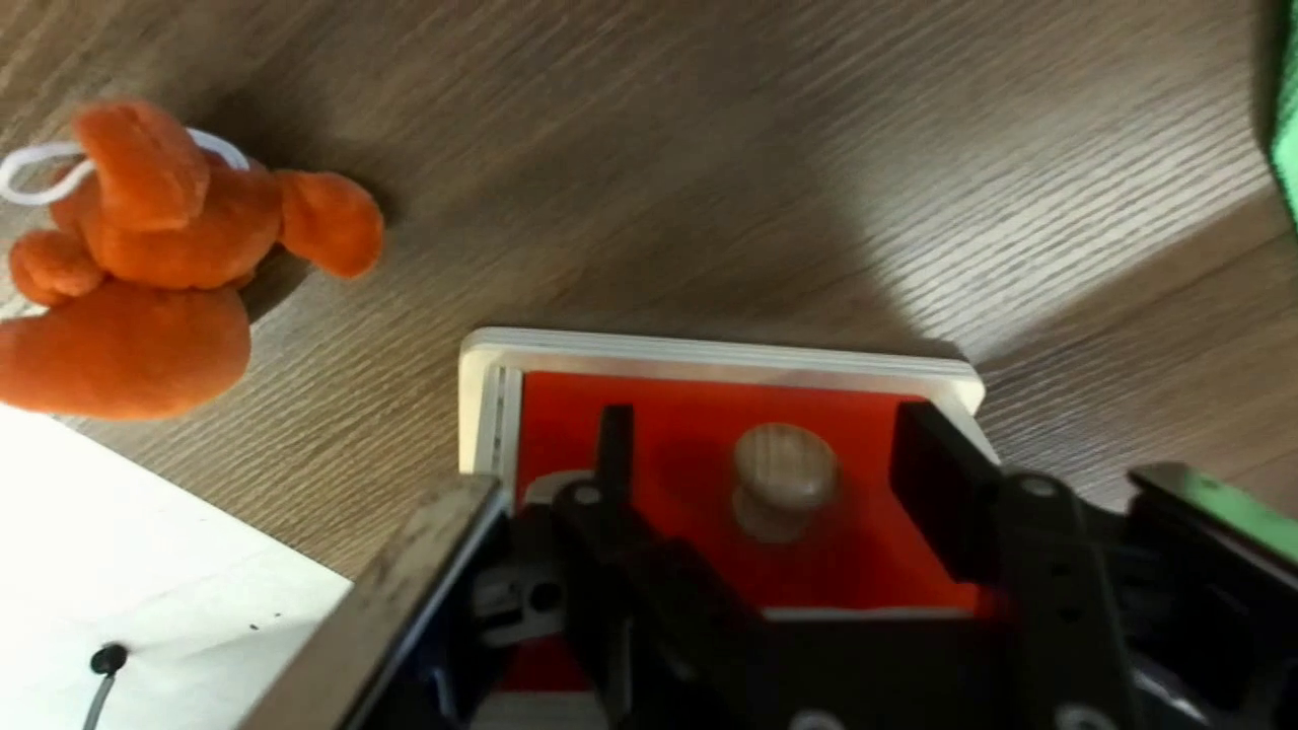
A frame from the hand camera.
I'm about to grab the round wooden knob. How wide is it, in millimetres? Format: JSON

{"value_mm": 22}

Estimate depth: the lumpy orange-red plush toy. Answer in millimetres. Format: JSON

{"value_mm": 144}

